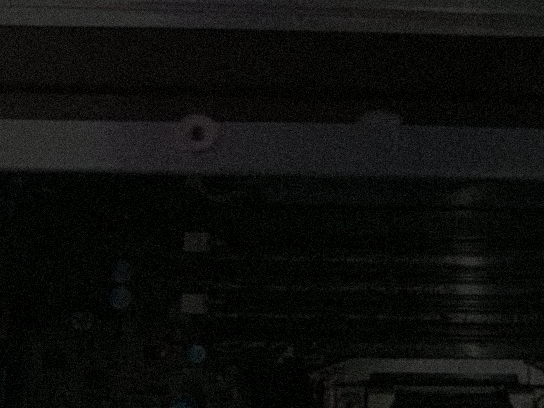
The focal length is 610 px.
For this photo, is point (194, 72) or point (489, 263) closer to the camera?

point (194, 72)

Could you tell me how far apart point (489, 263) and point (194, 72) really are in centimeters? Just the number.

18.0

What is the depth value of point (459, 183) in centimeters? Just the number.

8.1

